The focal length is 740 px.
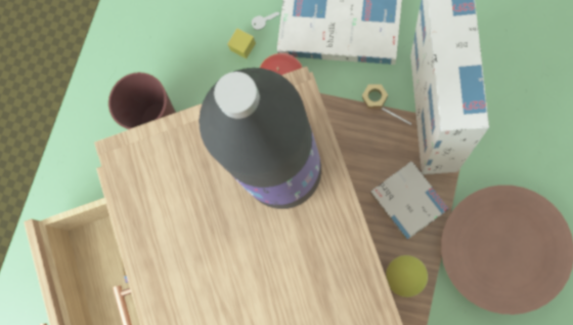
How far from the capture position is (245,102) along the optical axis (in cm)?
52.1

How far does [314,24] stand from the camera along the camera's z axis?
110.4 cm

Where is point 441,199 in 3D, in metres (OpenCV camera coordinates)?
(0.216, 0.051, 1.035)

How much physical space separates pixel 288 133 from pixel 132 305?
22.71 inches

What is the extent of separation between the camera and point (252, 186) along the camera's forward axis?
0.67 meters

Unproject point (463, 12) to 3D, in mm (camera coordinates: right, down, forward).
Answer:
(196, -166, 826)

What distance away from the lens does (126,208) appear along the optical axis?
83.8cm

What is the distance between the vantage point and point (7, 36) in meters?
2.19

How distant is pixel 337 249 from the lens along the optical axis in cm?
80.5

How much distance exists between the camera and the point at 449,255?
3.375 ft

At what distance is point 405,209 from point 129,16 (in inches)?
20.68

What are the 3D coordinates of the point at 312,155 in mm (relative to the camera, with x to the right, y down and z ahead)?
(24, -7, 690)

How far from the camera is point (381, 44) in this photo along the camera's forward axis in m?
1.09

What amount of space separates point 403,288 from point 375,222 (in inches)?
4.41

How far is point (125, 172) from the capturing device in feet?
2.77
